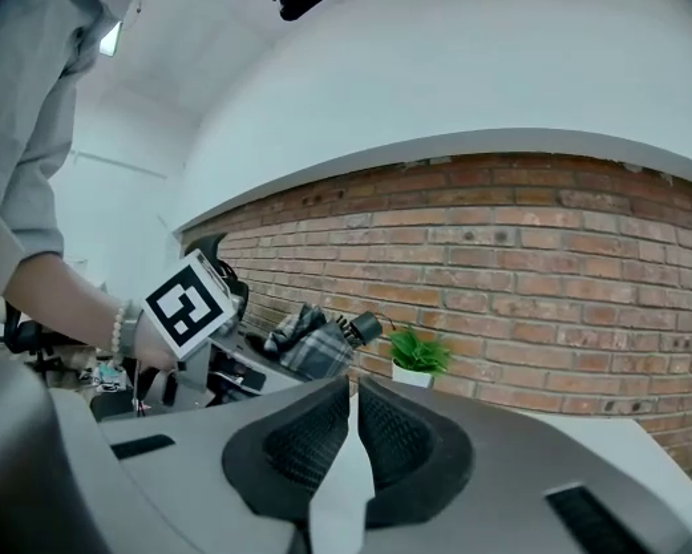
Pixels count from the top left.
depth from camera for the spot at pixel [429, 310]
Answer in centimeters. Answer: 54.1 centimeters.
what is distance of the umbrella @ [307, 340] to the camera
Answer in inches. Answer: The camera is 8.7 inches from the umbrella @ [307, 340].
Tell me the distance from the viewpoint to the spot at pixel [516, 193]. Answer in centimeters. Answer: Depth: 41.9 centimeters.
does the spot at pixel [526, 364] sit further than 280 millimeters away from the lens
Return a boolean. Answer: True
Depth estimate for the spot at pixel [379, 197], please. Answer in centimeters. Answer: I'd estimate 65.9 centimeters.
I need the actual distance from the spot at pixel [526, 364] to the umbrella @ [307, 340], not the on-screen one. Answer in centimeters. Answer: Around 54.8 centimeters, point to point.
